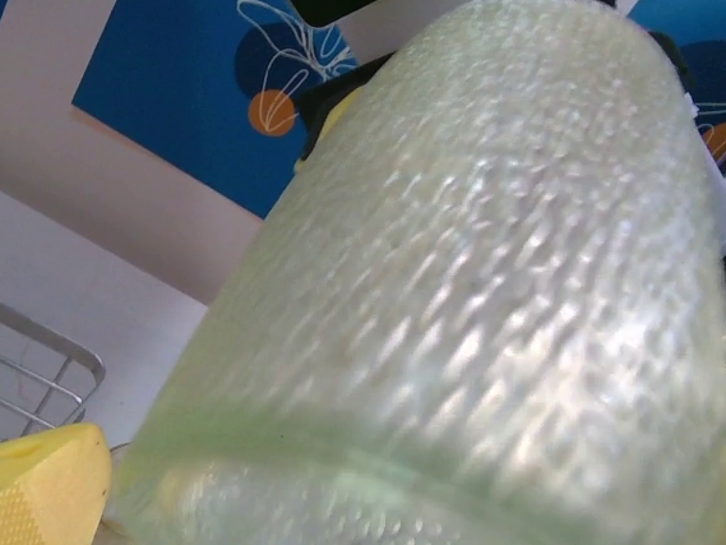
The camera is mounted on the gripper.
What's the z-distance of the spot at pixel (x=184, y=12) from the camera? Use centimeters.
The depth is 60.2 cm.

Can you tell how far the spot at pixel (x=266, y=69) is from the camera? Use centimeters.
63.0 cm from the camera.

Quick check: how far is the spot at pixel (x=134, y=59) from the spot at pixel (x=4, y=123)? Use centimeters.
Estimated: 19.8 cm.

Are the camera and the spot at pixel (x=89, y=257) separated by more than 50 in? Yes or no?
no

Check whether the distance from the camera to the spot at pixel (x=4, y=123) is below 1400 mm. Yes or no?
yes

